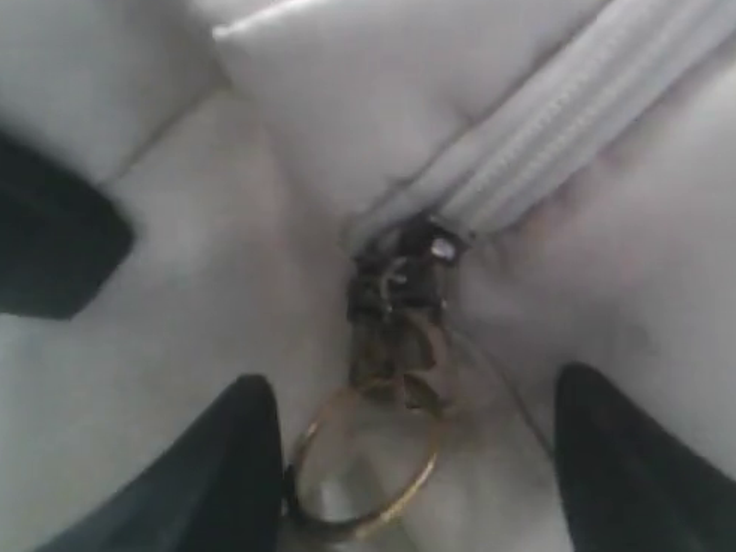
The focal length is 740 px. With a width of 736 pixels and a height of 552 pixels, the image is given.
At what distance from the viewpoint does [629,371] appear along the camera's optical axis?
0.114m

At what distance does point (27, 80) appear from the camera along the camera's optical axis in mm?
121

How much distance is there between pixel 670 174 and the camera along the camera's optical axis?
106 mm

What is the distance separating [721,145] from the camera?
0.103 metres

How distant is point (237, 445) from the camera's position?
0.099 meters

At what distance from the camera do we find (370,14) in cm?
10.0

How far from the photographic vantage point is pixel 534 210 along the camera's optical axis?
11.1 centimetres

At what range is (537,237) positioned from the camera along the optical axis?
11.2 centimetres

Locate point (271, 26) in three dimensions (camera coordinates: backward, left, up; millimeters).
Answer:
(-102, 13, 35)

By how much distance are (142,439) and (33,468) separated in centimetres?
2.1

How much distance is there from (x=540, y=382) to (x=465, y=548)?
0.029 meters

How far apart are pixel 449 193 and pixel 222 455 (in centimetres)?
4.9

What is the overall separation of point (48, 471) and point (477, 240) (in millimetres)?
90

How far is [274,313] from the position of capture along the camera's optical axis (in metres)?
0.133

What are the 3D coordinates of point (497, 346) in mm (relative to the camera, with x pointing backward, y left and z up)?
(-122, -21, -12)

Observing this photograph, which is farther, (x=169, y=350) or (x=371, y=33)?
(x=169, y=350)

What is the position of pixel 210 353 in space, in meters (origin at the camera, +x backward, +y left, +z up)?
(-0.135, 0.028, -0.014)

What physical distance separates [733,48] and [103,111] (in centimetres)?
10.2

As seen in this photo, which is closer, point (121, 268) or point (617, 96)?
point (617, 96)

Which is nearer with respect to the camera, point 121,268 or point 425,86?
point 425,86
